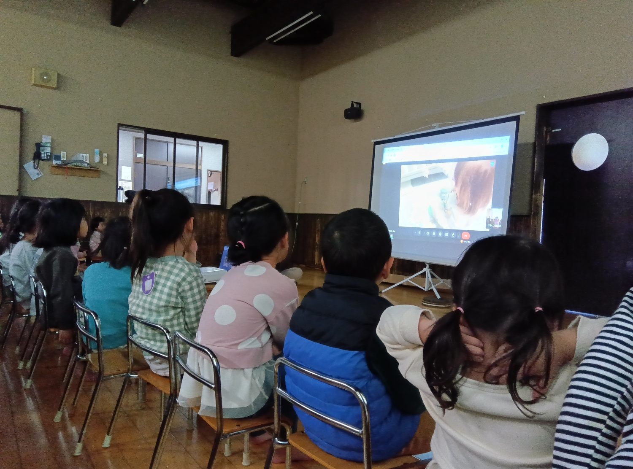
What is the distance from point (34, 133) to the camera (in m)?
4.42

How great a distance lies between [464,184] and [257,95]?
140 inches

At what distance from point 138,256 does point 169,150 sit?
4.34 metres

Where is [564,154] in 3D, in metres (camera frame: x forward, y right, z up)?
(3.19, 1.86, 0.60)

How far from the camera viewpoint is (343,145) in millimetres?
5344

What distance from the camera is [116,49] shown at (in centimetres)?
480

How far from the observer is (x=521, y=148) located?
11.4ft

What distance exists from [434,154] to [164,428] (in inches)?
114

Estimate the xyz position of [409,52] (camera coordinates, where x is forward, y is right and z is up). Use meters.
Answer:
(4.48, 0.97, 1.92)

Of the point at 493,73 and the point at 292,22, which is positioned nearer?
the point at 493,73

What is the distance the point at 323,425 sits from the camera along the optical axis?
43.2 inches

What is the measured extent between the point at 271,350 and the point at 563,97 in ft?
9.87

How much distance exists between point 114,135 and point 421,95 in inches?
134

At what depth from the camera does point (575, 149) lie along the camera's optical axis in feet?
10.3

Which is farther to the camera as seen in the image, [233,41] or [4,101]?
[233,41]

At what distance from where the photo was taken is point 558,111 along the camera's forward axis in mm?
3260

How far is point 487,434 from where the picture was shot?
79cm

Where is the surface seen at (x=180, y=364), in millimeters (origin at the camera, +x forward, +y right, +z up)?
(1360, -434, -415)

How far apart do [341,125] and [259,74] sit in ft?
4.75

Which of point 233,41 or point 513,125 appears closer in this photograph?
point 513,125

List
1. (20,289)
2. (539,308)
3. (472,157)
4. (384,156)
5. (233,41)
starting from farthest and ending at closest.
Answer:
(233,41) > (384,156) > (472,157) > (20,289) > (539,308)

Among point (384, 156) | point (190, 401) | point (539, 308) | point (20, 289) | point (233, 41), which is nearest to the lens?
point (539, 308)

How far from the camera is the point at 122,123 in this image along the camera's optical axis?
4.87 meters
